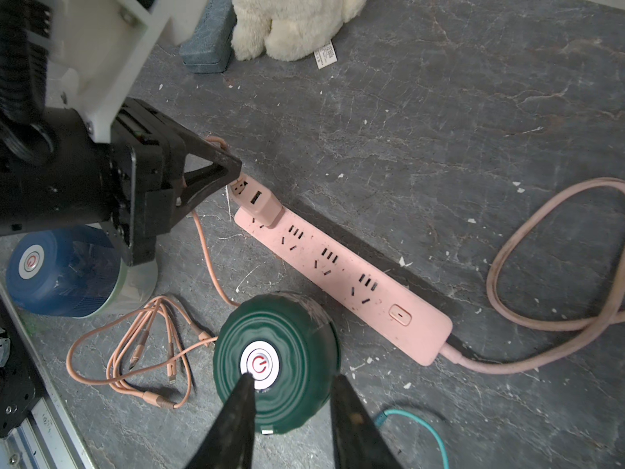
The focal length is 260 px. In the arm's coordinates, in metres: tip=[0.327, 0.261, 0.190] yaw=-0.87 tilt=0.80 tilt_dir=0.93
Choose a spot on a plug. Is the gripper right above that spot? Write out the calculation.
Plug: pixel (253, 196)
Going straight down, the gripper lands at: (324, 360)
Gap right in the image ≈ -0.065 m
Gap up in the image ≈ 0.123 m
Image right, in the arm's axes = (cos(yaw), sin(yaw)) = (cos(-0.87), sin(-0.87)) = (0.645, -0.764)
Image up, in the arm's axes = (-sin(yaw), cos(yaw)) = (0.764, 0.645)
Move = gap right · image right + gap up · image up = -0.065 · (0.645, -0.764) + 0.123 · (0.764, 0.645) = (0.052, 0.129) m
Target = tip + move = (0.327, 0.261) + (0.052, 0.129) = (0.379, 0.390) m
Distance to move = √(0.052² + 0.129²) = 0.139 m
Lined up (within 0.02 m)? 0.139 ≥ 0.02, so no
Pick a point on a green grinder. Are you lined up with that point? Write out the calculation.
Green grinder: pixel (276, 342)
Going straight down, the gripper lands at: (324, 360)
Gap right in the image ≈ -0.028 m
Gap up in the image ≈ 0.009 m
Image right, in the arm's axes = (cos(yaw), sin(yaw)) = (cos(-0.87), sin(-0.87)) = (0.645, -0.764)
Image up, in the arm's axes = (-sin(yaw), cos(yaw)) = (0.764, 0.645)
Move = gap right · image right + gap up · image up = -0.028 · (0.645, -0.764) + 0.009 · (0.764, 0.645) = (-0.011, 0.027) m
Target = tip + move = (0.327, 0.261) + (-0.011, 0.027) = (0.316, 0.288) m
Distance to move = √((-0.011)² + 0.027²) = 0.029 m
Lined up (within 0.02 m)? 0.029 ≥ 0.02, so no
